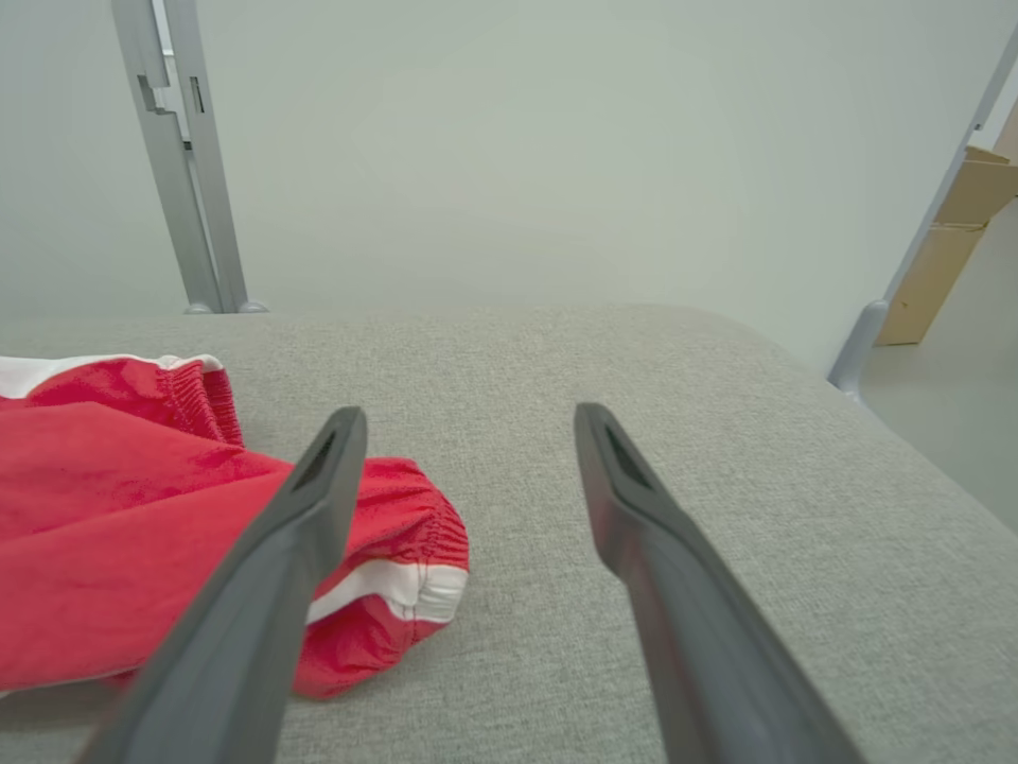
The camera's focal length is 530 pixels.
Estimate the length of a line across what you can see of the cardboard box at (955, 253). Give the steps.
True span ~ 44.7 cm
Edges: (912, 343), (1003, 157)
Span in the image = sqrt((1003 - 912)**2 + (343 - 157)**2) = 207 px
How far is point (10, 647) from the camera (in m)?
0.133
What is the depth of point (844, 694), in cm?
18.0
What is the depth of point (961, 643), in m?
0.199
